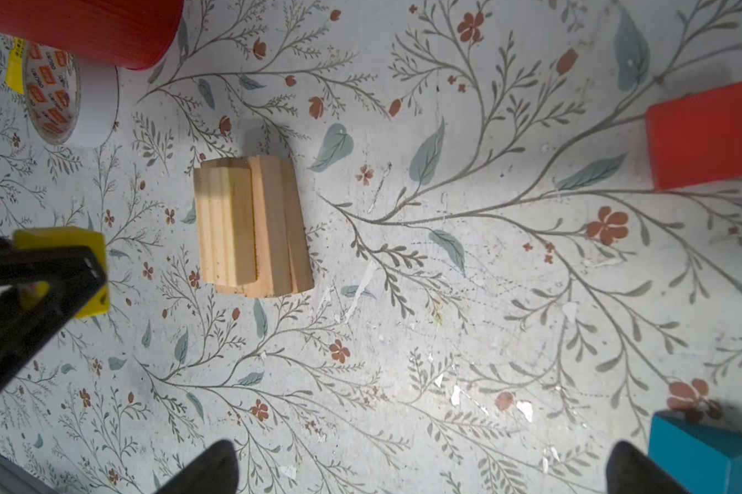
If you slide a card upward over the picture from the bottom, which of the teal block located at (x=720, y=463) or the yellow block located at (x=34, y=237) disappears sooner?
The teal block.

With x growing to the right, is centre_x minus the red block located at (x=702, y=129)'s x less than zero?
Yes.

Which way in the image should the red block located at (x=702, y=129) be dragged so it ends up nearer the yellow block located at (x=34, y=237), right or left?
Left.

A horizontal line sweeps up the photo from the bottom edge. Which of the teal block located at (x=720, y=463) or the red block located at (x=702, y=129) does it touch first?
The teal block.

A sideways reach starts at the teal block located at (x=720, y=463) and ends at the yellow block located at (x=34, y=237). Which image direction is that, right or left?
Left.

Viewing this photo on a small screen that starts at the top and scrolls down, which of the yellow block located at (x=34, y=237) or the red block located at (x=702, y=129) comes into view last?
The yellow block.

